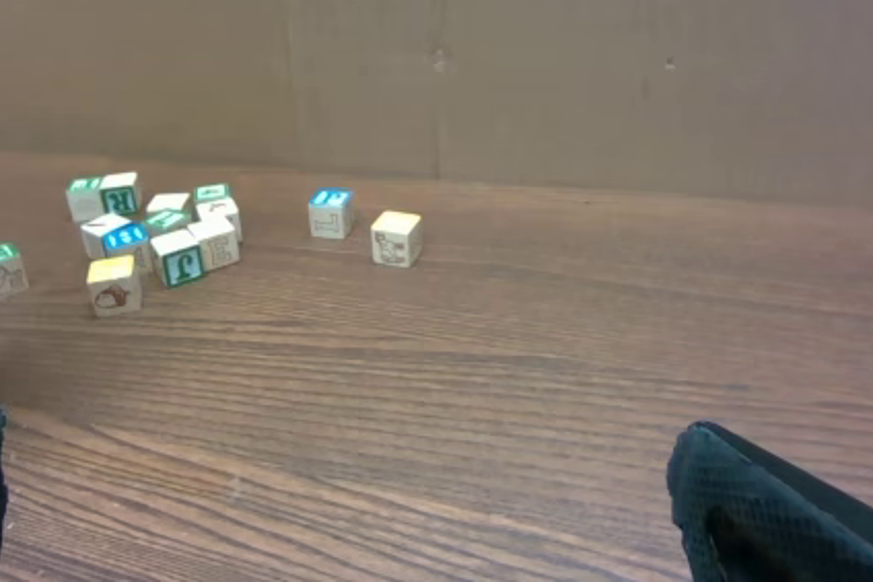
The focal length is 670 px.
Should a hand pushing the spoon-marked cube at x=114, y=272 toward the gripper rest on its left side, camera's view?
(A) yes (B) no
A
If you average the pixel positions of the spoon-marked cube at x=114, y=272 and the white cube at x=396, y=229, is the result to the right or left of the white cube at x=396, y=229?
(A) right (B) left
B
